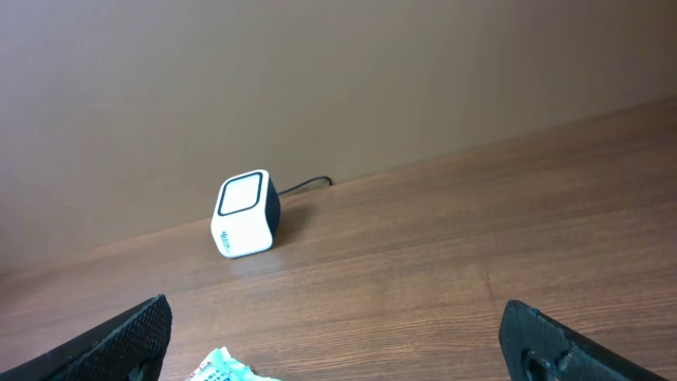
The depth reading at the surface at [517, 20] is 50.0 cm.
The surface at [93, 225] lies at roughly 74.4 cm from the camera.
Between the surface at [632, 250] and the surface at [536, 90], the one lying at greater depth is the surface at [536, 90].
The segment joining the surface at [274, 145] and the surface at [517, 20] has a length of 43.3 cm.
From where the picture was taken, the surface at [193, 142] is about 63.3 cm away.
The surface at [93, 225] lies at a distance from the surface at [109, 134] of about 23.5 cm.
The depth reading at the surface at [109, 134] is 63.9 cm.
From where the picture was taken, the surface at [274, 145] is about 62.4 cm away.
